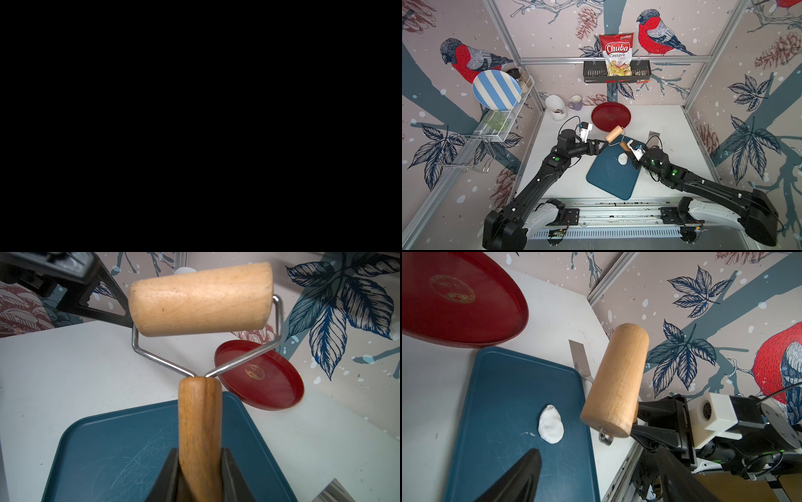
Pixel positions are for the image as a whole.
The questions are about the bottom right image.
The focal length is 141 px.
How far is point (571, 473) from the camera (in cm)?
31.5
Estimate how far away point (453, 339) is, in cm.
27.2
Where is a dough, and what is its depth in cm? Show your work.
Location: (550, 424)
Edges: (538, 427), (561, 421)
Span in the image = sqrt((561 - 538)^2 + (427 - 421)^2) = 24 px
True span: about 5.1 cm
Distance from the camera = focal length * true span / span in the image = 141 * 5.1 / 24 = 30.0 cm
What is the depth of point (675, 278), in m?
0.61
